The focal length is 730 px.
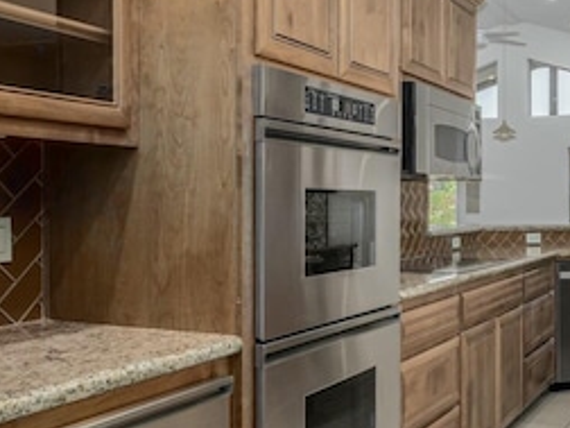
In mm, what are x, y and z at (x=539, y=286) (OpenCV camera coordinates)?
(1463, 423, 4058)

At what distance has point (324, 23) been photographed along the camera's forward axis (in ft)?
6.84

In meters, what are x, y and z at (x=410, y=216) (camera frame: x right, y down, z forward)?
(0.66, 0.01, 3.84)

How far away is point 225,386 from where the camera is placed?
5.77 feet

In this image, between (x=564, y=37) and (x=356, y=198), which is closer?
(x=356, y=198)

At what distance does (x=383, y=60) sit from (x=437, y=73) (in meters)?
1.05

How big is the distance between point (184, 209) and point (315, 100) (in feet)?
1.45

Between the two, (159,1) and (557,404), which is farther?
(557,404)

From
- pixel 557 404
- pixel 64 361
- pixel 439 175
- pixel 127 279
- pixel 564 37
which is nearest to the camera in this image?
pixel 64 361

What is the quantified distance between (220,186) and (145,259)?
0.94ft

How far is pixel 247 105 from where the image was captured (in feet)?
5.93

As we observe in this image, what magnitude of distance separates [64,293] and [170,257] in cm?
37

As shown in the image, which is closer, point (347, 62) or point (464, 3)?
point (347, 62)

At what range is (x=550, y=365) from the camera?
4233 millimetres

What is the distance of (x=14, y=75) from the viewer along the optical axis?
170 centimetres

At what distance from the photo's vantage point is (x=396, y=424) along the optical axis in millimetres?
2388

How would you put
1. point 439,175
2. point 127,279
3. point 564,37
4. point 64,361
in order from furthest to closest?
point 564,37 → point 439,175 → point 127,279 → point 64,361

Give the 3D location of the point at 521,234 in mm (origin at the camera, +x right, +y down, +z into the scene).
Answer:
(1552, 137, 4653)

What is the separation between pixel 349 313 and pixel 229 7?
896mm

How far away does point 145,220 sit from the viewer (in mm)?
1950

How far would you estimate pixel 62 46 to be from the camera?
185 centimetres

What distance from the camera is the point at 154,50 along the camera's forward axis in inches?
76.2

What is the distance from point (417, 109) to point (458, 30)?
0.70 meters
